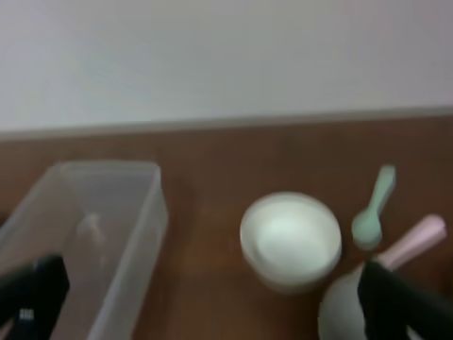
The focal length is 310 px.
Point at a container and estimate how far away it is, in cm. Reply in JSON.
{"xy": [89, 216], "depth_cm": 50.6}
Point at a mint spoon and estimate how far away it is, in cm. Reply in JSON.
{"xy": [367, 234], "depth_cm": 39.2}
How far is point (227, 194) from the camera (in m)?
0.496
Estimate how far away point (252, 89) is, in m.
0.594
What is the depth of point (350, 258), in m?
0.381
